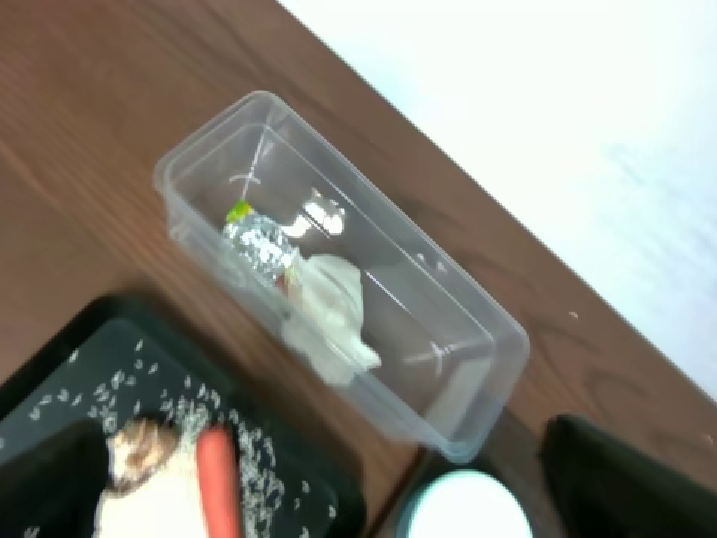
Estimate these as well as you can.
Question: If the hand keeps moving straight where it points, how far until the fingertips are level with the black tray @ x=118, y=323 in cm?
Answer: 26.2 cm forward.

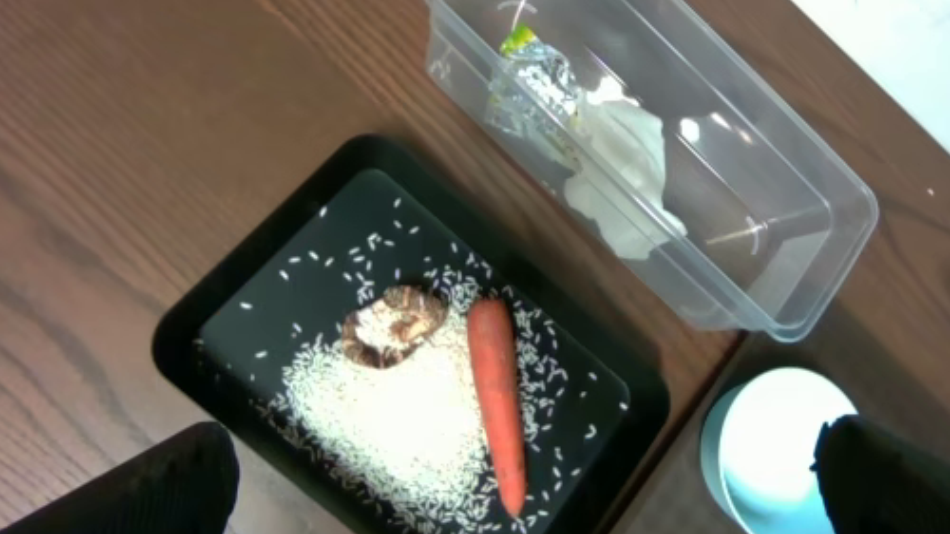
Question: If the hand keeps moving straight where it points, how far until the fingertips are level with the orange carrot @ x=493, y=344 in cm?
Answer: 24.7 cm forward.

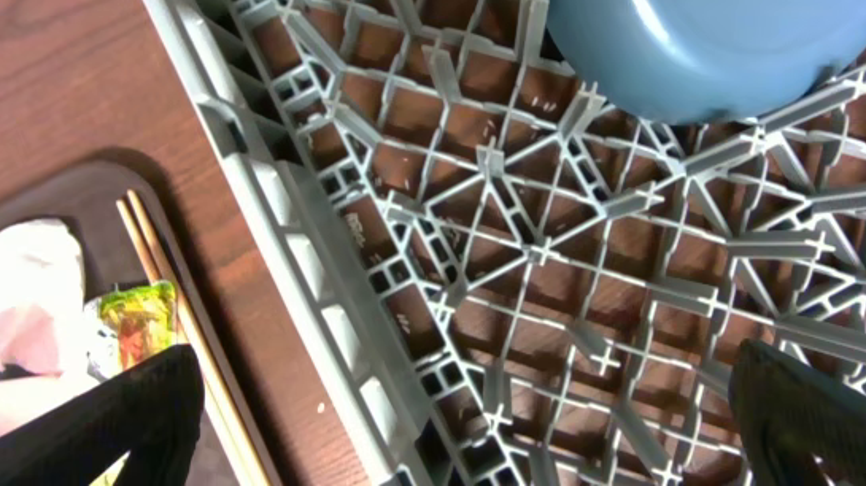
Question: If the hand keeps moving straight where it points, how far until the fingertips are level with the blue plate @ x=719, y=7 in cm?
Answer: 16.9 cm forward.

